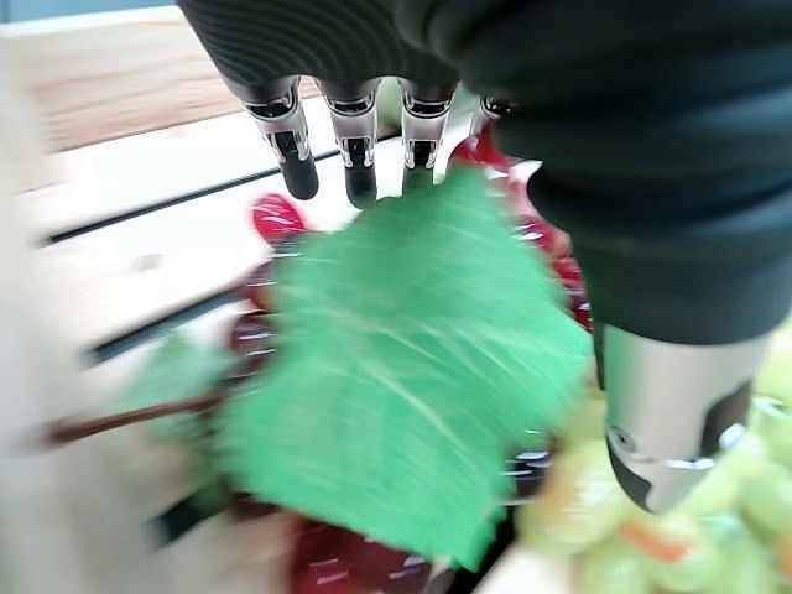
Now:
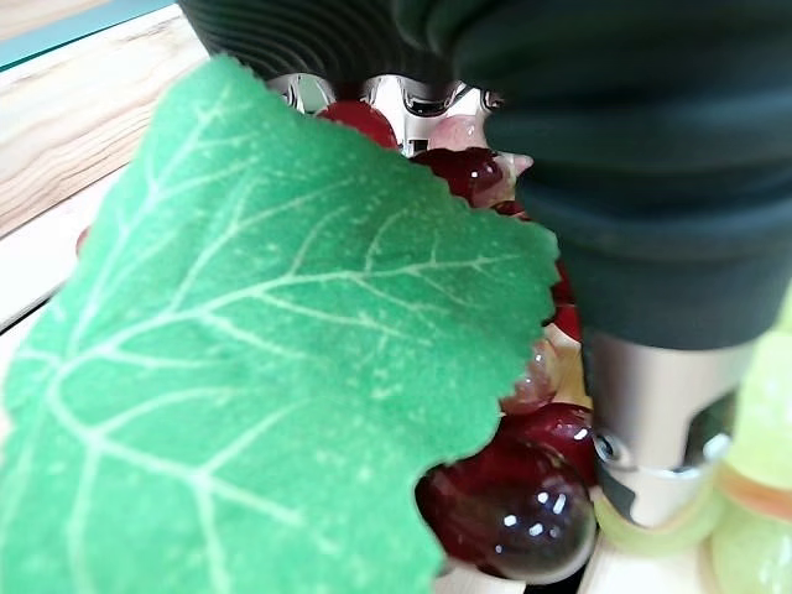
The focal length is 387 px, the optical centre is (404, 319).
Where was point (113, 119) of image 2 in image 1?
hidden
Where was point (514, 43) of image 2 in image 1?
on the gripper
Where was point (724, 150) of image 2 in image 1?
on the gripper
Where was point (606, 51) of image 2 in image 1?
on the gripper
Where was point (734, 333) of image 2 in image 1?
on the gripper
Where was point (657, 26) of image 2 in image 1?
on the gripper
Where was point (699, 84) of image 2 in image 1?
on the gripper
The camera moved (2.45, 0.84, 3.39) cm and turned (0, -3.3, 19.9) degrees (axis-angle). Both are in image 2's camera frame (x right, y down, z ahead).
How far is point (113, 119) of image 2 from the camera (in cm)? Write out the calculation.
Match in image 1: hidden, so can't triangulate
Estimated depth ~ 21.8 cm
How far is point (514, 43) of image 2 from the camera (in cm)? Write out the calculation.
Match in image 1: it moves with the camera, so can't triangulate
Estimated depth ~ 4.9 cm
